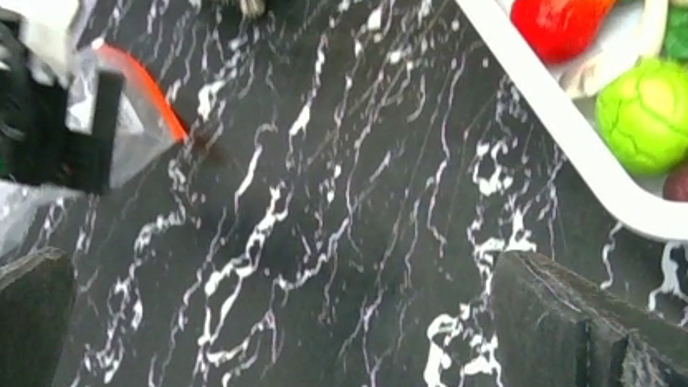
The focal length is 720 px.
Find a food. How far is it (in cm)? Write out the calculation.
Location: (657, 114)
Opposite edges: (625, 73), (686, 158)
Size in pixels = √((686 - 625)² + (158 - 73)²) = 105 px
Physical size ≈ 5.9 cm
Depth = focal length × physical size / size in pixels = 720 × 5.9 / 105 = 40.5 cm
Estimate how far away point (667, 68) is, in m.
0.41
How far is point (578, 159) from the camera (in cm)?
33.8
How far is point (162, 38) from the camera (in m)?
0.79
